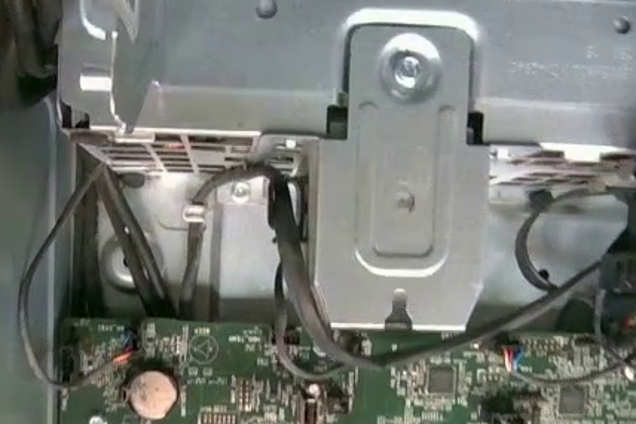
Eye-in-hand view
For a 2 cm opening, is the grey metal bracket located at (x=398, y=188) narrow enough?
no
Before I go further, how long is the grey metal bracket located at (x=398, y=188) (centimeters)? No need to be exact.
8 cm
